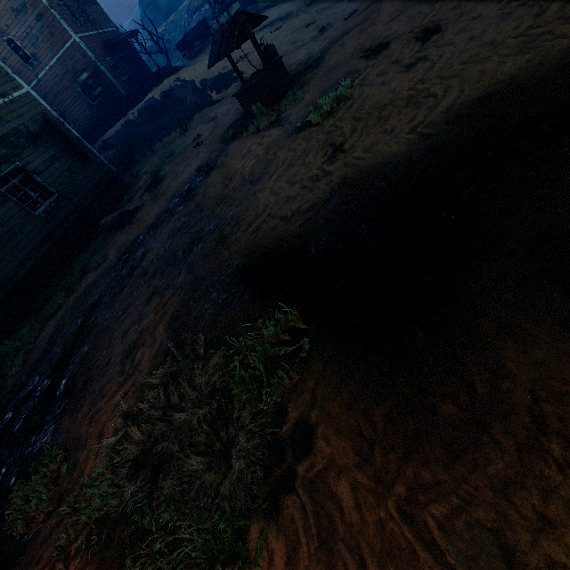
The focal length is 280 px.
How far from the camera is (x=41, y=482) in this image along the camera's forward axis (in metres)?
3.62

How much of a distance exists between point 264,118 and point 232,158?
1531 millimetres

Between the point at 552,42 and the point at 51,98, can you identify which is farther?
the point at 51,98

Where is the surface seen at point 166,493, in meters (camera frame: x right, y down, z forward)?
(-0.95, 1.69, 2.30)

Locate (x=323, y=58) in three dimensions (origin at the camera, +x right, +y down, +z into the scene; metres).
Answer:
(1.27, -7.45, 9.37)

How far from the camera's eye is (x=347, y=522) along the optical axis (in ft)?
5.71

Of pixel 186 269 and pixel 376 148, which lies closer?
pixel 376 148

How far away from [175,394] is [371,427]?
1864mm

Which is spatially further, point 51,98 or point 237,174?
point 51,98

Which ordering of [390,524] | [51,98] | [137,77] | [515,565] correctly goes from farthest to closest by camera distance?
[137,77]
[51,98]
[390,524]
[515,565]

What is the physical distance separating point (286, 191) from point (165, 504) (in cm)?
425

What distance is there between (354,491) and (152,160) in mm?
18974

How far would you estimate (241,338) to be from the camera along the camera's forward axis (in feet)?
9.69

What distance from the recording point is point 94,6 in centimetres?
2339

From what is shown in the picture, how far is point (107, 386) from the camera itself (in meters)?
4.20

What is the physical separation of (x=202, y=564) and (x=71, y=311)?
25.0 feet

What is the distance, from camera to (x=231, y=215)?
542cm

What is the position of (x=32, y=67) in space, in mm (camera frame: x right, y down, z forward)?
(-18300, -15783, 20656)

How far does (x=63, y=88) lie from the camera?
852 inches

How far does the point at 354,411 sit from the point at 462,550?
872 mm

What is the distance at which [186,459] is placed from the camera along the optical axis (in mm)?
2127

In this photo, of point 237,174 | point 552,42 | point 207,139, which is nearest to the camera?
point 552,42

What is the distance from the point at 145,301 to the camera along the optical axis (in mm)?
5387
